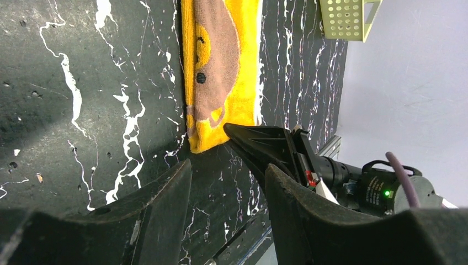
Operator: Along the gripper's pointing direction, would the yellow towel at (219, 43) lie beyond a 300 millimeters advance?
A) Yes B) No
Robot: B)
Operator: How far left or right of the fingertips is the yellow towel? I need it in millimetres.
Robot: Left: 10 millimeters.
